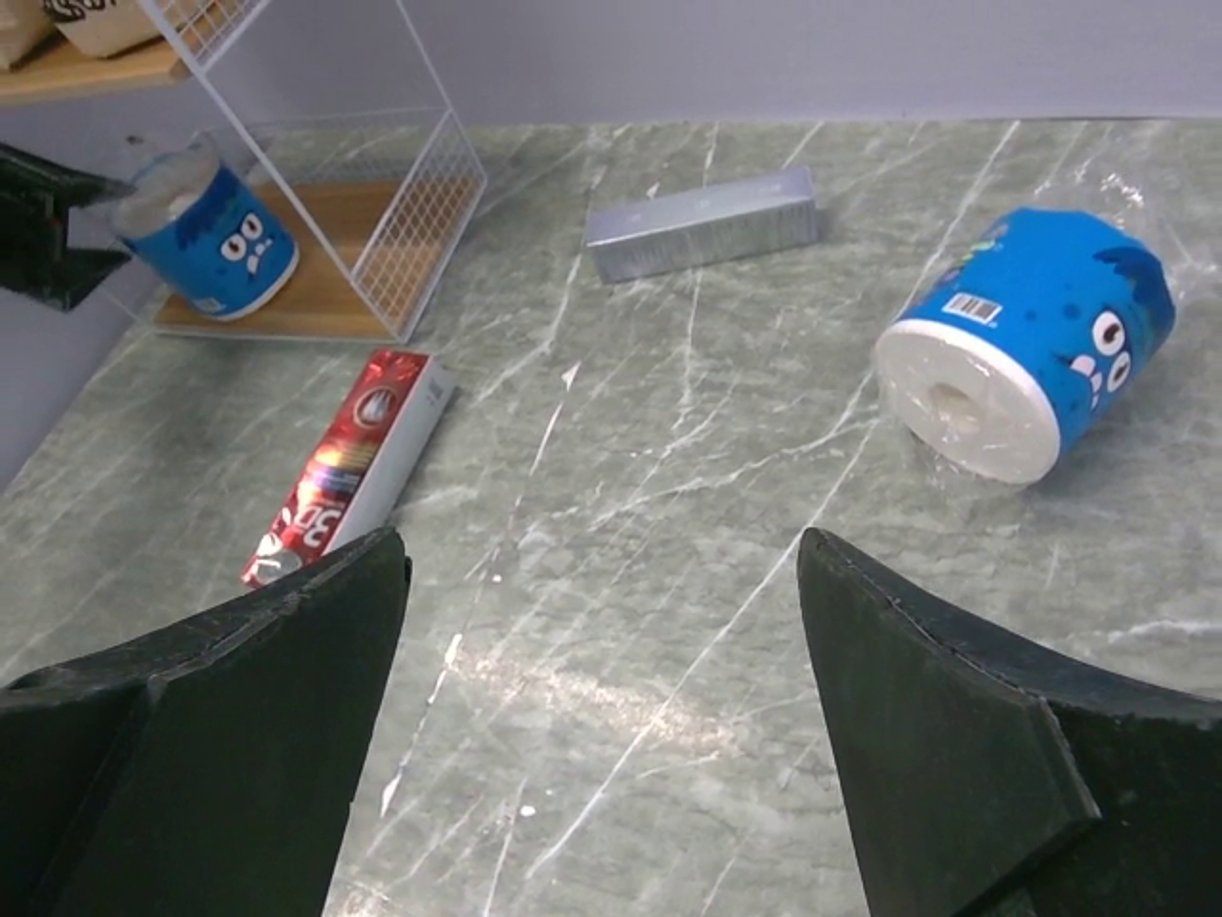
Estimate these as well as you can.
### Between the claim that the roll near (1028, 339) is further left than the grey bar and the claim that the grey bar is further left than the roll, which is correct, the first claim or the second claim?
The second claim.

### If a person looks straight into the lens, is the grey bar on their right side relative to the roll?
Yes.

### Would the roll take up more of the picture if it were relocated to the grey bar's position?
No.

